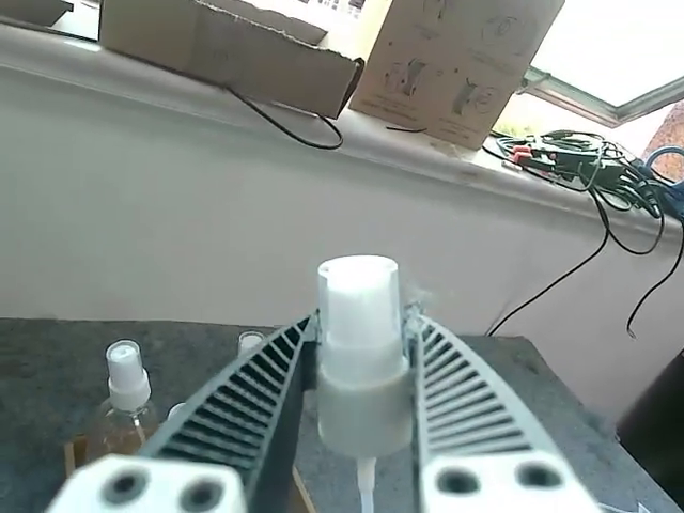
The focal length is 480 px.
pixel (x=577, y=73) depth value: 1103mm
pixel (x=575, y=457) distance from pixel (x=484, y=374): 584mm
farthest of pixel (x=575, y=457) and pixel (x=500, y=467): pixel (x=575, y=457)
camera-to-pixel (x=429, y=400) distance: 97mm
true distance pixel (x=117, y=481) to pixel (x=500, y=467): 59mm
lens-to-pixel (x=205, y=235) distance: 478mm
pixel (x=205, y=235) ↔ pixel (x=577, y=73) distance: 999mm
